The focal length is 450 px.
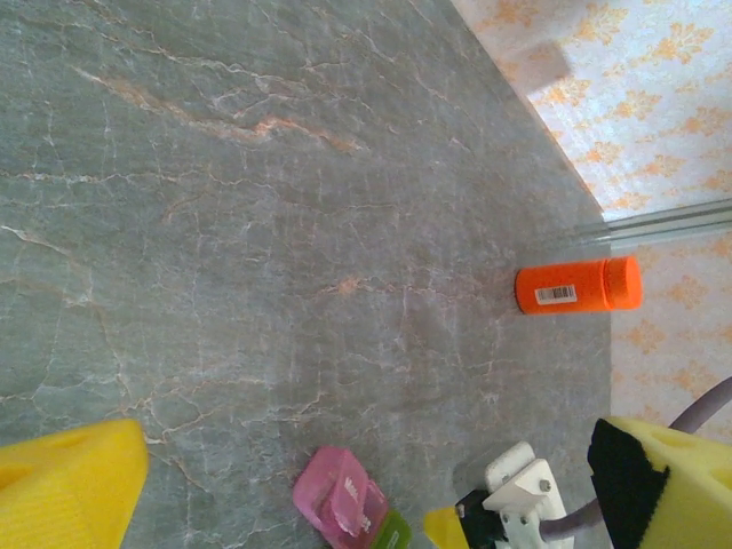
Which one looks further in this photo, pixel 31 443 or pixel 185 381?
pixel 185 381

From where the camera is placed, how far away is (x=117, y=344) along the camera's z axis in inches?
7.82

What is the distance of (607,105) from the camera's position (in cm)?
59.6

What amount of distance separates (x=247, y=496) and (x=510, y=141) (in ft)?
1.513

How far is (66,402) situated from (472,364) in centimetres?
31.6

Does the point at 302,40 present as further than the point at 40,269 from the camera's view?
Yes

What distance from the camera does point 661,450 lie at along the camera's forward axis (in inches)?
2.85

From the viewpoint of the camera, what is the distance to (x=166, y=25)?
0.764 feet

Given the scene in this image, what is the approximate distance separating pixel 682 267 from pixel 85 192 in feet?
2.784

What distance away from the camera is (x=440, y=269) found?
38.6cm

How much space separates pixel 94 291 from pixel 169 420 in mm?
69

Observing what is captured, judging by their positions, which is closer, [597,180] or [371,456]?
[371,456]

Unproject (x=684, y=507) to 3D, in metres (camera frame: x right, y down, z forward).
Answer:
(0.047, 0.034, 0.065)

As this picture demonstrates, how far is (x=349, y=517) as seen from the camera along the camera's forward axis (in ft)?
0.816

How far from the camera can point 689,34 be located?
490 mm

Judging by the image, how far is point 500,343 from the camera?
0.446 m

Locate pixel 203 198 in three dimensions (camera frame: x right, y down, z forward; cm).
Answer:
(-8.3, -4.1, 23.7)

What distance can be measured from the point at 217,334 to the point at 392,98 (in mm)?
243

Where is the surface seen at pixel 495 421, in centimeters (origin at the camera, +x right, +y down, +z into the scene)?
(12.7, 13.7, 42.2)

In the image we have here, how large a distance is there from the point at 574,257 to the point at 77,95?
1.999ft

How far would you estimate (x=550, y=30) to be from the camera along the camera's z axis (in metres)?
0.515

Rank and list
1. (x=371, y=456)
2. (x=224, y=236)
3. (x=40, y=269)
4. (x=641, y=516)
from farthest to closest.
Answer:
(x=371, y=456)
(x=224, y=236)
(x=40, y=269)
(x=641, y=516)

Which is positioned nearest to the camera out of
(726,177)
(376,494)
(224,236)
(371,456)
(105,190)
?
(105,190)
